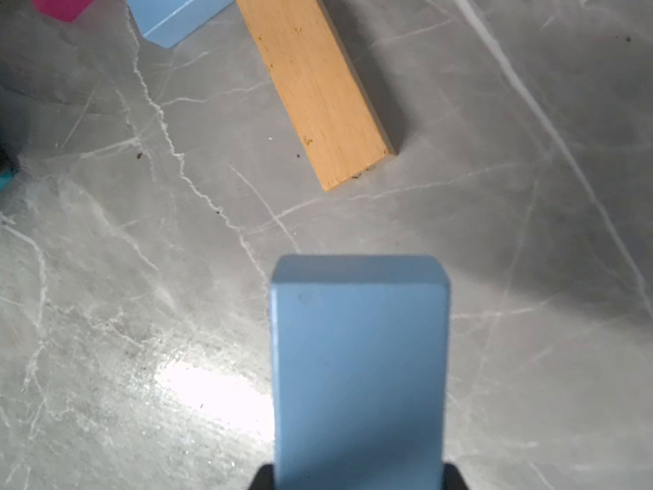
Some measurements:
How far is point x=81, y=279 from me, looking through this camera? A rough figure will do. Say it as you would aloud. twenty centimetres
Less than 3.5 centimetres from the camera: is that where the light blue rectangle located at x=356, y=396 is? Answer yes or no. no
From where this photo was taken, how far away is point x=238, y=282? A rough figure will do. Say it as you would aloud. eighteen centimetres
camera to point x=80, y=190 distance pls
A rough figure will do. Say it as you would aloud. twenty centimetres
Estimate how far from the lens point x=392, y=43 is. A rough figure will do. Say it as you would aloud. sixteen centimetres
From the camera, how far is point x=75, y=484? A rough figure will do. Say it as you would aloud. twenty-one centimetres
